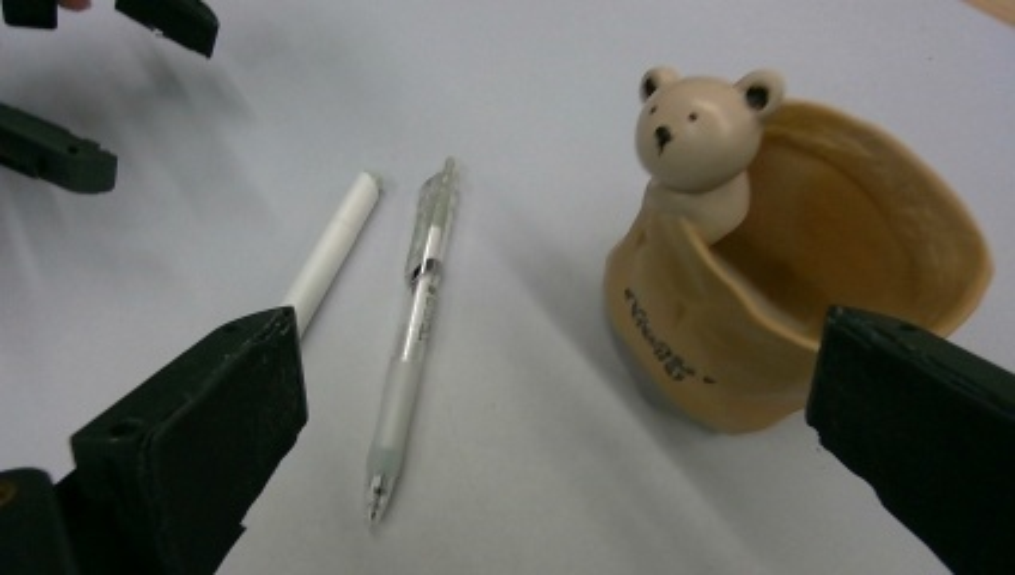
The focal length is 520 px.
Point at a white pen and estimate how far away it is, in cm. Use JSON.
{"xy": [439, 195], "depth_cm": 22.3}
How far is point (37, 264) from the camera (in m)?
0.223
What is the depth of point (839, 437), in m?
0.083
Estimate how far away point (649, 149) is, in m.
0.118
